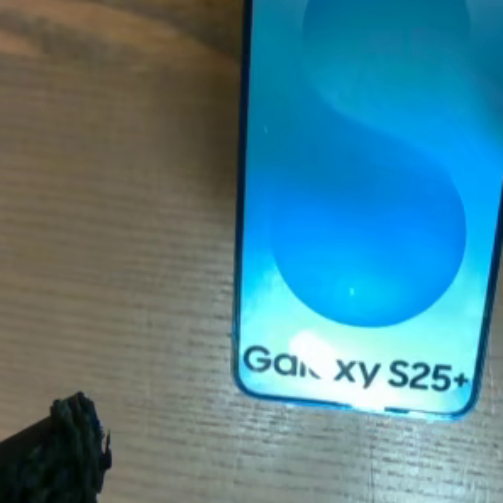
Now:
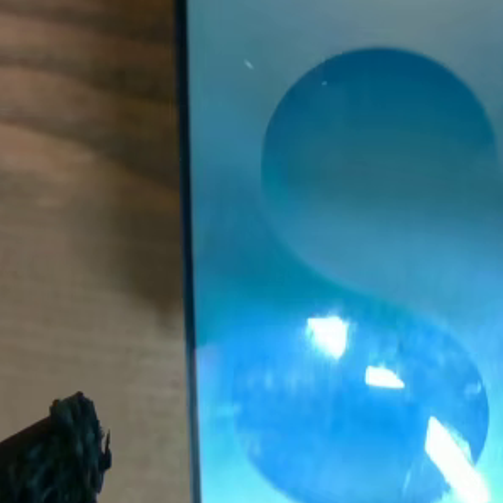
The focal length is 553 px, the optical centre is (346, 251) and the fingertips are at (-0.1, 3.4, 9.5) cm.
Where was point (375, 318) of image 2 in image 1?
[382, 155]
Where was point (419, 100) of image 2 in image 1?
out of view
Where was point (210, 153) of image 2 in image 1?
[265, 26]
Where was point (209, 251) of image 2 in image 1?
[261, 97]
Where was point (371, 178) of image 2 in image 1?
[381, 45]
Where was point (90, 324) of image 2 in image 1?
[162, 169]
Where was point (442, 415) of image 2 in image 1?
[431, 236]
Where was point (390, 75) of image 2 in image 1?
out of view
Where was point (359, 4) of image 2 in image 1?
out of view
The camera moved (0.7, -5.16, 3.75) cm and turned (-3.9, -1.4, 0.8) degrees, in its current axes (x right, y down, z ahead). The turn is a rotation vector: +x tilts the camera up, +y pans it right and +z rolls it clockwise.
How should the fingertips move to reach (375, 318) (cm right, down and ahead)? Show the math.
Match in image 1: (382, 155)
Lens distortion: small
Without the rotation = (382, 155) rotated by (3.9, 1.4, -0.8) degrees = (395, 115)
Disparity in y = 115 − 318 = -203 px
Pixels from centre = 115 − 251 = -136 px
Depth = (focal length × move down − pixels from centre × move ahead) / disparity = (553 × (-5.16) − (-136) × 3.75) / (-203) = (-2853.48 − (-510)) / (-203) = -2343.48 / (-203) = 11.5 cm
Right of the camera = (x − centre x) × depth / focal length = (375 − 346) × 11.5 / 553 = 0.6 cm
Down from the camera = (y − centre y) × depth / focal length = (318 − 251) × 11.5 / 553 = 1.4 cm
From the fingertips = (right, down, depth) − fingertips = (0.6, 1.4, 11.5) − (-0.1, 3.4, 9.5) = (0.7, -2.0, 2.0) cm
Between the fingers? no
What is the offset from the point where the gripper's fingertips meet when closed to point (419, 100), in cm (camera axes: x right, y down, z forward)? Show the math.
Match in image 1: out of view, so can't triangulate
Estimated depth ≈ 9.6 cm
Right of the camera = (x − centre x) × depth / focal length = (419 − 346) × 9.6 / 553 = 1.3 cm
Down from the camera = (y − centre y) × depth / focal length = (100 − 251) × 9.6 / 553 = -2.6 cm
From the fingertips = (right, down, depth) − fingertips = (1.3, -2.6, 9.6) − (-0.1, 3.4, 9.5) = (1.4, -6.0, 0.1) cm
Between the fingers? no
